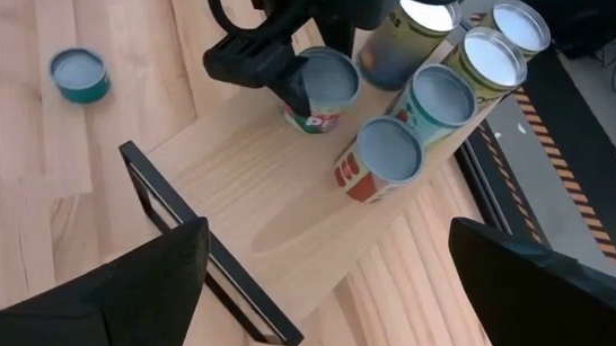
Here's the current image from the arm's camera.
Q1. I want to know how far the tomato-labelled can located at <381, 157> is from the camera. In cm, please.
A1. 31.7

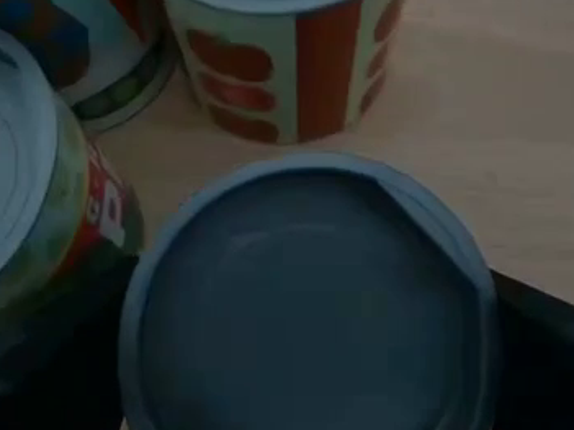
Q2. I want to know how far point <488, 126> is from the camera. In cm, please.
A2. 15.2

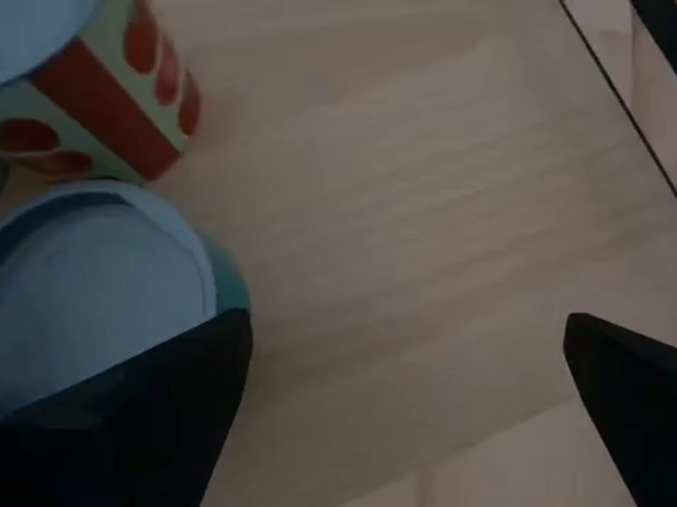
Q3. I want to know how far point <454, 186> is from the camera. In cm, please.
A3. 14.7

